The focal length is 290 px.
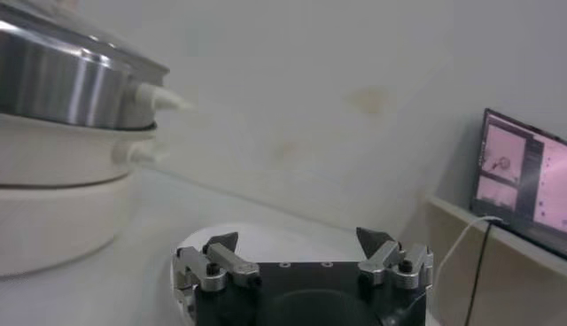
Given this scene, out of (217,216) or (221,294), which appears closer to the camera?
(221,294)

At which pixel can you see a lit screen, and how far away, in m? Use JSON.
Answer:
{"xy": [522, 176], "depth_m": 0.708}

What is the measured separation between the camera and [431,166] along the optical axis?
75.3 centimetres

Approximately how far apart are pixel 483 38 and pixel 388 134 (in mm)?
336

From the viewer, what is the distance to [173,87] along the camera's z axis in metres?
0.65

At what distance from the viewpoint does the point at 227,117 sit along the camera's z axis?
0.68 metres

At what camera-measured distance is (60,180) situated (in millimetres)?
257

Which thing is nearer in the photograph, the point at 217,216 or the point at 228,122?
the point at 217,216

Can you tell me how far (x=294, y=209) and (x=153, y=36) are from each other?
1.635ft

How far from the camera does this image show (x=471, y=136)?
2.473ft

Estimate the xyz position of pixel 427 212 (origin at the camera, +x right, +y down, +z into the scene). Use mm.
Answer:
(374, 115, 767)

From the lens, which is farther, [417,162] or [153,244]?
[417,162]

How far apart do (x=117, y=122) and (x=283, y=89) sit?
1.502 ft

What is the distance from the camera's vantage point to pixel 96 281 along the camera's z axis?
291mm

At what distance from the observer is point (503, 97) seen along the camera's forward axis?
748 mm

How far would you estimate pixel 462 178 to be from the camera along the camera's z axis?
2.514ft

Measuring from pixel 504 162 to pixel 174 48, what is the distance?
81.3 centimetres

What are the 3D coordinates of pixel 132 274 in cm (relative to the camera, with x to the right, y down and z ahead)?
(-16.9, 11.6, 31.9)
